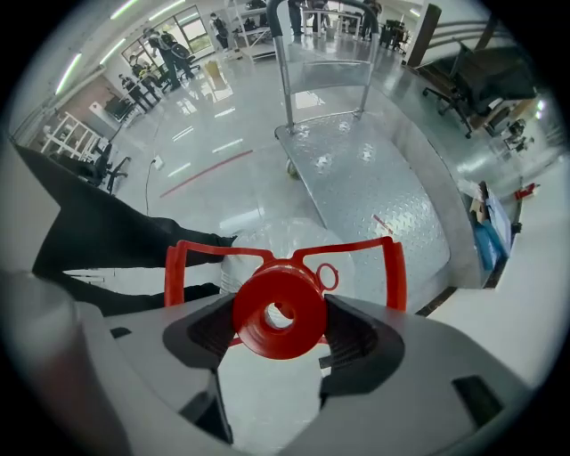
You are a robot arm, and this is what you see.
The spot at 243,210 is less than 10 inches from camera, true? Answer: No.
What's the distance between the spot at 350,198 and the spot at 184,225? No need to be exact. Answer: 40 inches.
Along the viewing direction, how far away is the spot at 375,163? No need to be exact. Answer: 23 inches.
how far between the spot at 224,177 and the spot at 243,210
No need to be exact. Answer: 12 inches.
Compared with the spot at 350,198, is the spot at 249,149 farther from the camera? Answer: Yes.
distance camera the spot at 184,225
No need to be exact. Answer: 32 inches.
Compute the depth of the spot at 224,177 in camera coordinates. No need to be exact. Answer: 34 inches.
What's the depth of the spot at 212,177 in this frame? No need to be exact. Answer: 35 inches.
